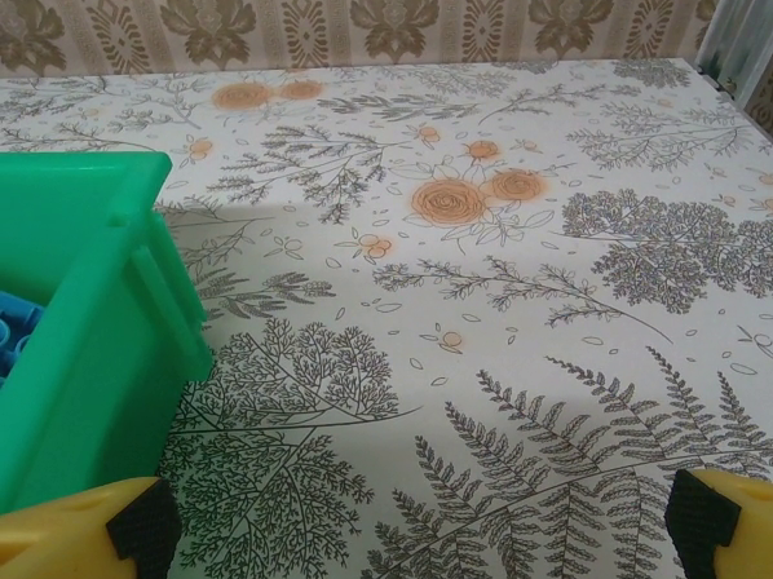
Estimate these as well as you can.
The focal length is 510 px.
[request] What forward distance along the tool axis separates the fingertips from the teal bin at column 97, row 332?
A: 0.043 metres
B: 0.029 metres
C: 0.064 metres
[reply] A: 0.043 metres
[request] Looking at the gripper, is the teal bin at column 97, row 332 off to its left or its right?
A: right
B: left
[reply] B: left
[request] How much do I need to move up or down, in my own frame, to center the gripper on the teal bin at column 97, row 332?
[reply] Up by 0.012 metres
